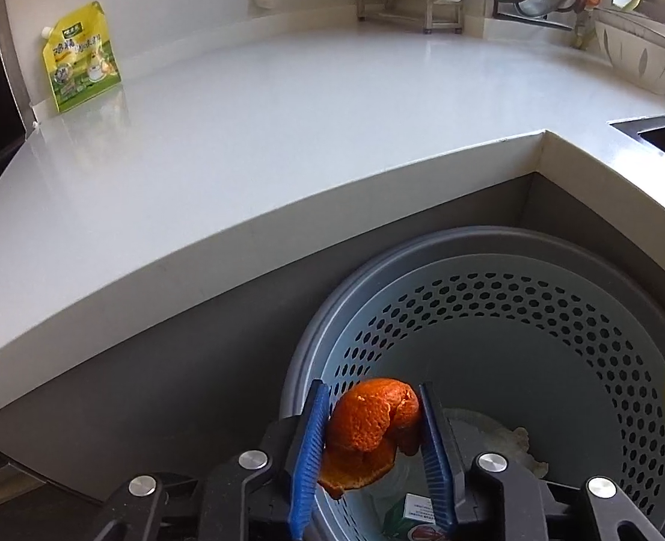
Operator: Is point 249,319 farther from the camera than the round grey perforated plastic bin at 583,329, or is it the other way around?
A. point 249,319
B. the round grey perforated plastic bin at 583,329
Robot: B
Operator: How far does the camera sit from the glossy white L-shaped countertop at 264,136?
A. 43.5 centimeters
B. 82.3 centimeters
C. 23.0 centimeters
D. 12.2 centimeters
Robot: C
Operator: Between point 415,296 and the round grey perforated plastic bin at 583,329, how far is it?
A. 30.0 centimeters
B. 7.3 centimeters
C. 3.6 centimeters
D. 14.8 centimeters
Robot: D
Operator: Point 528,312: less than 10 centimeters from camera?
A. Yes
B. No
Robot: B
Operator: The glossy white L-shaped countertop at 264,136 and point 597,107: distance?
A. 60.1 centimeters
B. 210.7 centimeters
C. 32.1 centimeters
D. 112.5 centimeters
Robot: C
